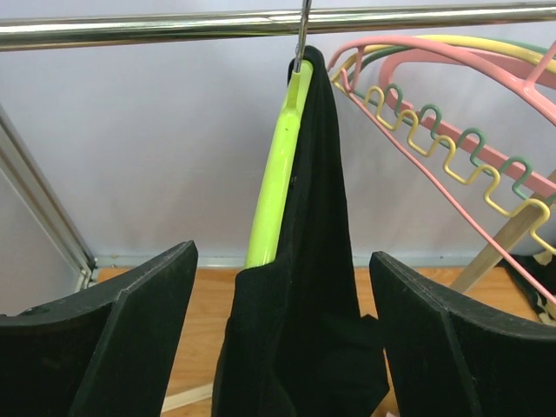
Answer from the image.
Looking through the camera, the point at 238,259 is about 0.71 m away.
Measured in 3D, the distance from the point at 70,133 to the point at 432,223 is 0.64 m.
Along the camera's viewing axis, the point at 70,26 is 0.12 m out.
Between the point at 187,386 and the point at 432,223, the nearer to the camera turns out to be the point at 187,386.
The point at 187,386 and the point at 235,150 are 0.38 m apart.
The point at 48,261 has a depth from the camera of 0.57 m.
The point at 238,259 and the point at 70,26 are 0.61 m apart.
